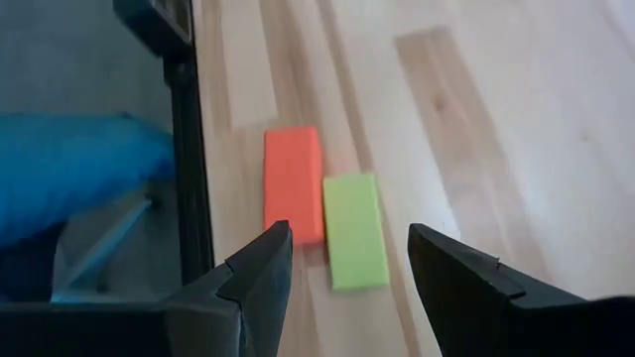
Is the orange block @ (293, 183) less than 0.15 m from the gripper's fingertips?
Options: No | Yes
Yes

